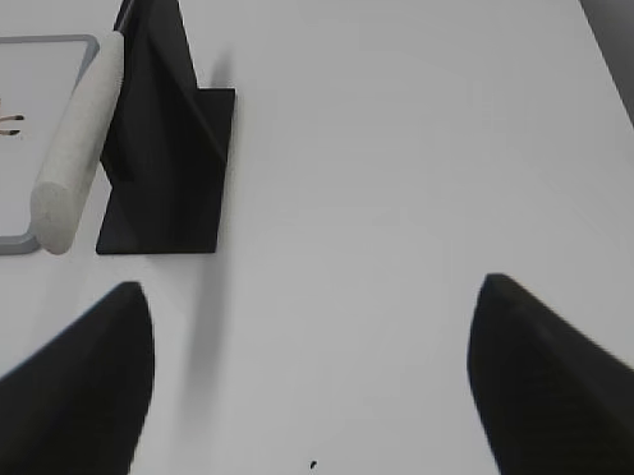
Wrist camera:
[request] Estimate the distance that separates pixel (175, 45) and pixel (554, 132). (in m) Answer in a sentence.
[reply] Going straight from pixel (175, 45) to pixel (554, 132) covers 0.280 metres.
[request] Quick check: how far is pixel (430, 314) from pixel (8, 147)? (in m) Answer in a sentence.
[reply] From pixel (430, 314) to pixel (8, 147) it is 0.324 metres.
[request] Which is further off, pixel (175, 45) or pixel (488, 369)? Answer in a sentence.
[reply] Of pixel (175, 45) and pixel (488, 369), the one farther from the camera is pixel (175, 45).
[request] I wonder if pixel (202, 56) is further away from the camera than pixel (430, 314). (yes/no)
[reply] yes
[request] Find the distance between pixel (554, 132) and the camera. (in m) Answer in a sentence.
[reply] The estimated depth of pixel (554, 132) from the camera is 0.463 metres.
